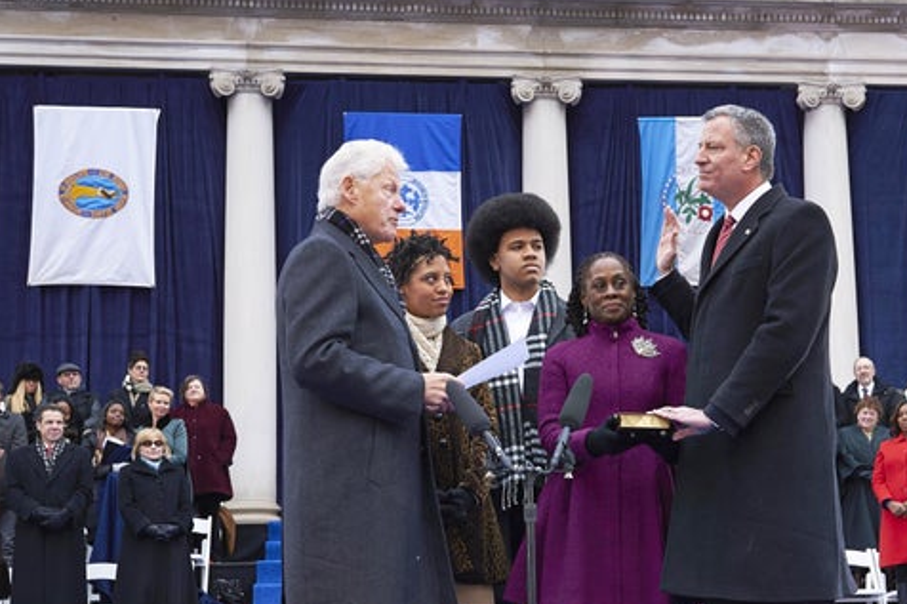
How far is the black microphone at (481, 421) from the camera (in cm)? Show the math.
Edge pixels: (447, 383), (512, 469)
Physical size parallel to the image plane ~ 29.4 cm
Size in pixels = sqrt((512 - 447)**2 + (469 - 383)**2) = 108 px
Focal length ~ 1500 px
Distance = focal length * physical size / size in pixels = 1500 * 29.4 / 108 = 408.3 cm
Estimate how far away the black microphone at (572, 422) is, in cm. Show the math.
Edge pixels: (584, 373), (559, 472)
Physical size parallel to the image plane ~ 28.1 cm
Size in pixels = sqrt((584 - 559)**2 + (472 - 373)**2) = 102 px
Distance = focal length * physical size / size in pixels = 1500 * 28.1 / 102 = 413.2 cm
